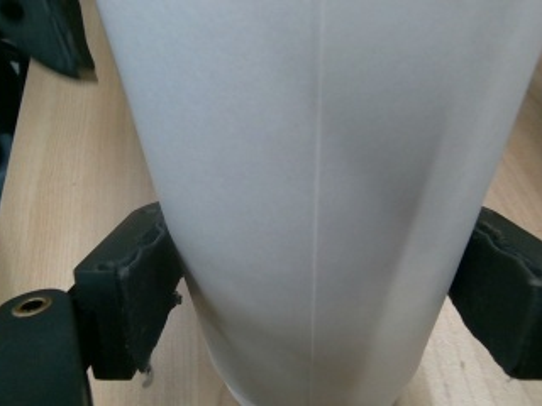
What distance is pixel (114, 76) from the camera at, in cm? It's 25.6 cm away.
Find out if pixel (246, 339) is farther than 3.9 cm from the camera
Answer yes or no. Yes.
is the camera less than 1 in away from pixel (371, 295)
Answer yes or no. No.
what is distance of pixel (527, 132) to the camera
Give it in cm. Somewhere near 18.0 cm.
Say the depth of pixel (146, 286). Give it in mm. It's 74 mm away.
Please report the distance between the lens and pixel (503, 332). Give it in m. Approximately 0.072 m.
